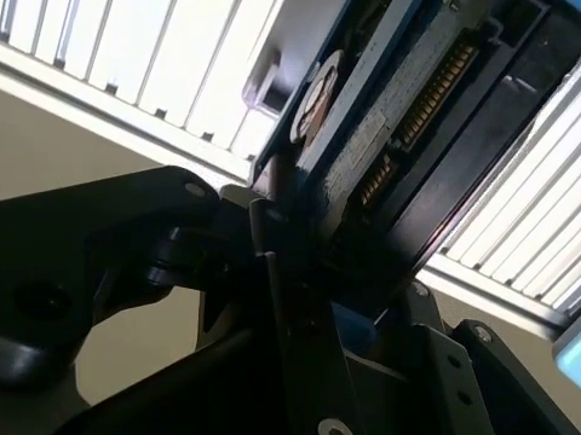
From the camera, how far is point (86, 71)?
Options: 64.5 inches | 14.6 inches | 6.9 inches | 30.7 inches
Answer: 14.6 inches
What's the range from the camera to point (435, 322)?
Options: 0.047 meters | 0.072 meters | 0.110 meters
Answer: 0.110 meters
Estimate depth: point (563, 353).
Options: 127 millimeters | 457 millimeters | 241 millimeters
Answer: 457 millimeters
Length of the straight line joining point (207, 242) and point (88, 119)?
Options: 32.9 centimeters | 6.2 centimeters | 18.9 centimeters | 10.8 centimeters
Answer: 32.9 centimeters
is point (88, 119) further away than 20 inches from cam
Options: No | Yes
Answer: No
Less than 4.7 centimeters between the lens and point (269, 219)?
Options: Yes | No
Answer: No
